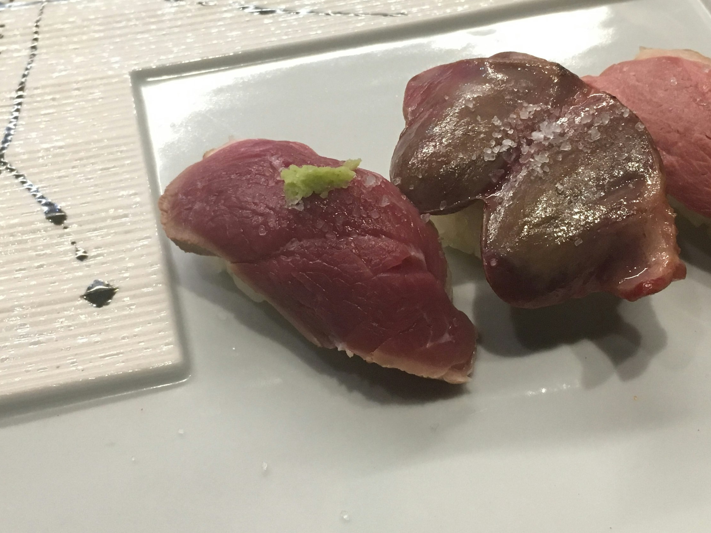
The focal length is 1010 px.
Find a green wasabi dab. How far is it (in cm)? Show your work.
Pixel: (316, 180)
Edge pixels: (284, 188), (359, 164)
Span in the image = sqrt((359 - 284)**2 + (188 - 164)**2) = 79 px
Real span ~ 1.6 cm
Depth = focal length * real span / span in the image = 1010 * 1.6 / 79 = 20.5 cm
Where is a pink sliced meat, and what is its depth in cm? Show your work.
Pixel: (325, 255)
Edge pixels: (184, 170), (472, 348)
Span in the image = sqrt((472 - 184)**2 + (348 - 170)**2) = 339 px
Real span ~ 7.1 cm
Depth = focal length * real span / span in the image = 1010 * 7.1 / 339 = 21.2 cm
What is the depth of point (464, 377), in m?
0.213
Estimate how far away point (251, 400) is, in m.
0.212
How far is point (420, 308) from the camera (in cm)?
20.9
